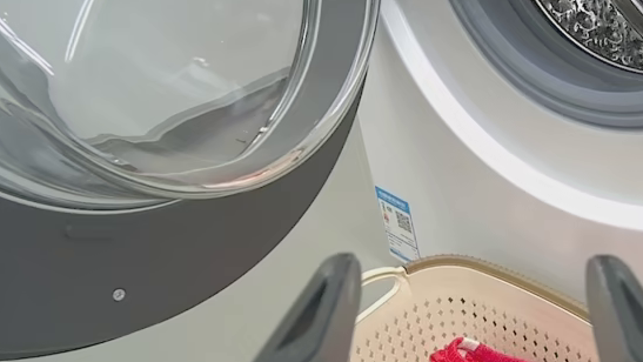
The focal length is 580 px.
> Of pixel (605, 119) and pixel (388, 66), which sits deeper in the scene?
pixel (388, 66)
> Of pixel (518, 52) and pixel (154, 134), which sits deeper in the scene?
pixel (518, 52)
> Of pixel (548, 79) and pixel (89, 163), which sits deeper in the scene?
pixel (548, 79)
